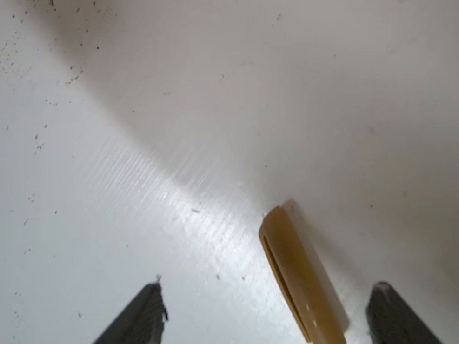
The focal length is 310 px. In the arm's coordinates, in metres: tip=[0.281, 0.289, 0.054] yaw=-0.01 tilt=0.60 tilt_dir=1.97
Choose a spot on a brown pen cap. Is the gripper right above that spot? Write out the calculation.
Brown pen cap: pixel (283, 247)
Where the gripper would land: (288, 261)
Gap right in the picture ≈ -0.001 m
Gap up in the picture ≈ 0.006 m
Picture right, in the arm's axes = (cos(yaw), sin(yaw)) = (cos(-0.01), sin(-0.01)) = (1.000, -0.010)
Picture up, in the arm's axes = (-sin(yaw), cos(yaw)) = (0.010, 1.000)
Move = gap right · picture right + gap up · picture up = -0.001 · (1.000, -0.010) + 0.006 · (0.010, 1.000) = (-0.001, 0.006) m
Goal = tip + move = (0.281, 0.289) + (-0.001, 0.006) = (0.280, 0.295) m
Length of the move = √((-0.001)² + 0.006²) = 0.006 m
Lined up (within 0.02 m)? 0.006 < 0.02, so yes
